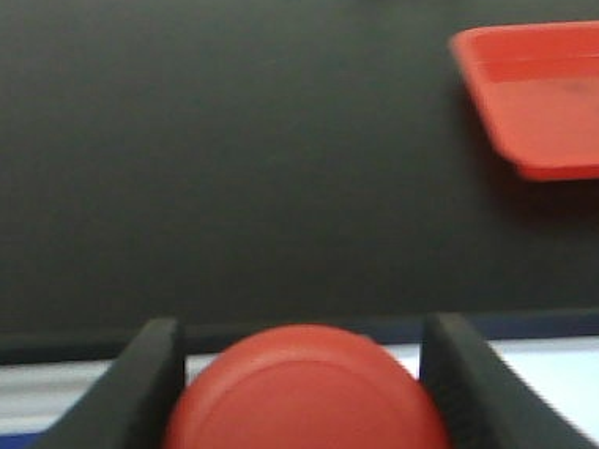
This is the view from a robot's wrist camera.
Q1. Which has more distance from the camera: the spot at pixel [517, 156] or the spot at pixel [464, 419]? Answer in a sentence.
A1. In terms of distance to the camera, between the spot at pixel [464, 419] and the spot at pixel [517, 156] the larger belongs to the spot at pixel [517, 156].

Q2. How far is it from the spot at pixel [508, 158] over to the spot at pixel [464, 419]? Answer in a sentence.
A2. The distance of the spot at pixel [508, 158] from the spot at pixel [464, 419] is about 0.520 m.

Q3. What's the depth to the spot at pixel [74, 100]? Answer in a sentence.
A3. The depth of the spot at pixel [74, 100] is 0.770 m.

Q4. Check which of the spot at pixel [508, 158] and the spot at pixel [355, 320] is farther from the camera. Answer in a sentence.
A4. Of the spot at pixel [508, 158] and the spot at pixel [355, 320], the camera is farther from the spot at pixel [508, 158].

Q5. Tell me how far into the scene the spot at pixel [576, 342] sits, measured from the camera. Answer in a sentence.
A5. The spot at pixel [576, 342] appears at a camera distance of 0.507 m.

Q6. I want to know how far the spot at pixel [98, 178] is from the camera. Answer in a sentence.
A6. The camera sees the spot at pixel [98, 178] at a depth of 0.653 m.

